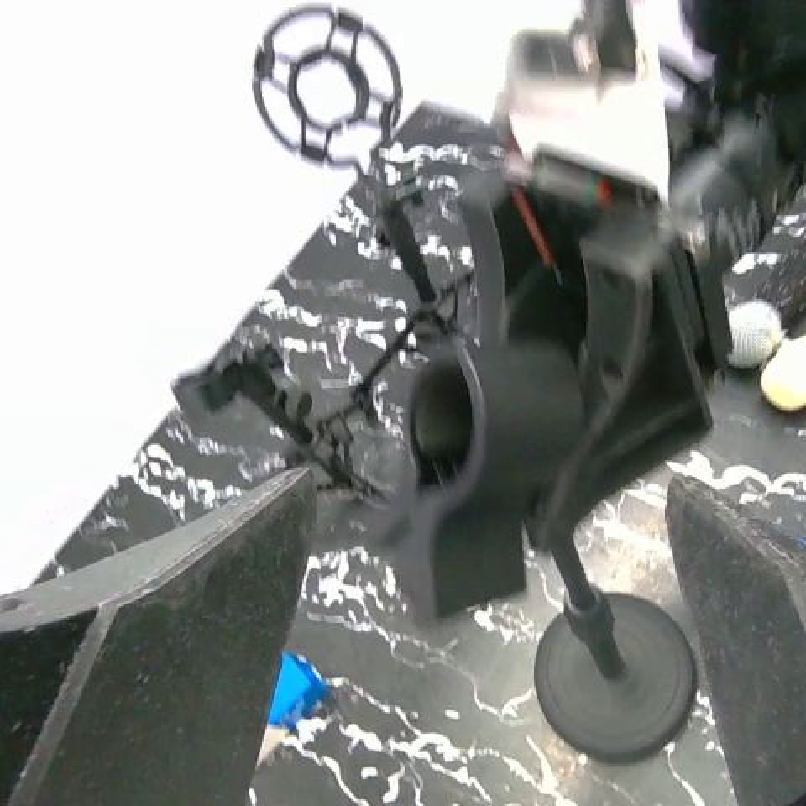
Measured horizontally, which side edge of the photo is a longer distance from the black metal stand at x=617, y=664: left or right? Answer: left
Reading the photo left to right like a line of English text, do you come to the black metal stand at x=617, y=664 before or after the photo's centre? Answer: after
